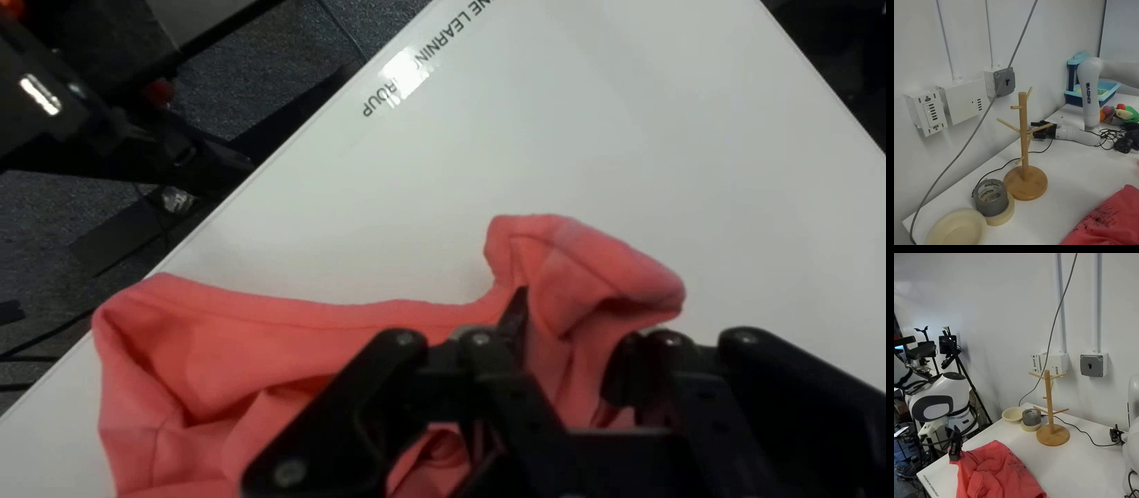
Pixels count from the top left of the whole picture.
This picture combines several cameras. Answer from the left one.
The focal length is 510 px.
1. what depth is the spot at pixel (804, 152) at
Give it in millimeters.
around 283 mm
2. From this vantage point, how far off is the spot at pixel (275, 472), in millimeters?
around 84 mm
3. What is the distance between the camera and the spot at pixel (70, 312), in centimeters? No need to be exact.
around 99 cm
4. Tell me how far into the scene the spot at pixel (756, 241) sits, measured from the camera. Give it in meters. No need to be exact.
around 0.29 m
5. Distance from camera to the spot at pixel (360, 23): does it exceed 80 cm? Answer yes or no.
yes
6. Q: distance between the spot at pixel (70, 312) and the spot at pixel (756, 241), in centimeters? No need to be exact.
around 115 cm
